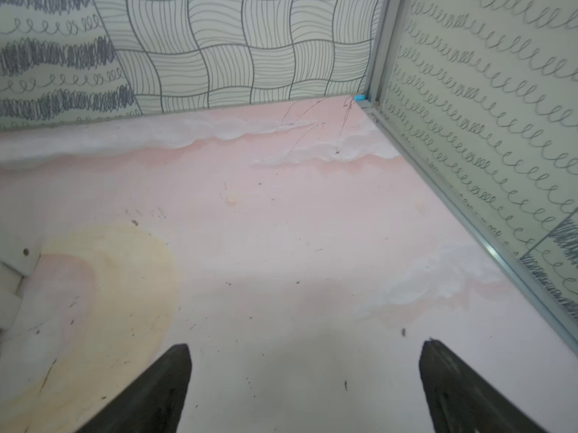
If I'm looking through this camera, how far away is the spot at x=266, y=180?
Close to 28.2 centimetres.
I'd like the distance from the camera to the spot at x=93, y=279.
About 20.8 centimetres.
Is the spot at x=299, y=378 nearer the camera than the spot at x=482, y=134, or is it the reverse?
The spot at x=299, y=378 is the nearer one.
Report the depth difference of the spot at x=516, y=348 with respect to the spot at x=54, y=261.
That's about -4.6 centimetres.
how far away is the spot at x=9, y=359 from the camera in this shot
17.3 centimetres.
